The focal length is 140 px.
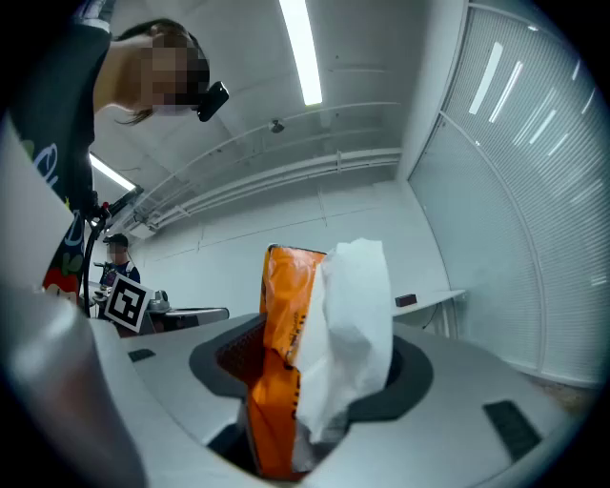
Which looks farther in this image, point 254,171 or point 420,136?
point 254,171

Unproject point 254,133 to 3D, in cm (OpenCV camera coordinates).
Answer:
(-113.1, -233.3, 248.9)

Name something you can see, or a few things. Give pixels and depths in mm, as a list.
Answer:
- desk (434,300): 1450 mm

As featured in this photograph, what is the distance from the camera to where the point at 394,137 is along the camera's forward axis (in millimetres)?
2027

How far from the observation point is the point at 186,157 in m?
2.495

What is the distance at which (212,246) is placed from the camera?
2.761 metres

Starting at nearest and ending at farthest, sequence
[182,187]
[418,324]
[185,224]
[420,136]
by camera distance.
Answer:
[420,136], [418,324], [182,187], [185,224]

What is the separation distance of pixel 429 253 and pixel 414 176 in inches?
50.78

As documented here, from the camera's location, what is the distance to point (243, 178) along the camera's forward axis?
7.427 ft

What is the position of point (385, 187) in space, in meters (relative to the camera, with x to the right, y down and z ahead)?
(1.544, -1.142, 2.551)

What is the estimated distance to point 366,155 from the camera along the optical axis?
82.09 inches

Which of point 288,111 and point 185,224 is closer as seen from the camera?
point 288,111

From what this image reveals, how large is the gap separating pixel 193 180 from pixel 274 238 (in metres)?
2.671

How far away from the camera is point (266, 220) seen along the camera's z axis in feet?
8.972

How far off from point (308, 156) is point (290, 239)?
6.790ft

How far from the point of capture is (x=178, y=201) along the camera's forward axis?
123.67 inches

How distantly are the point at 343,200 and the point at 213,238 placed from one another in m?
2.847

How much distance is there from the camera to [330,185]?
9.125 ft
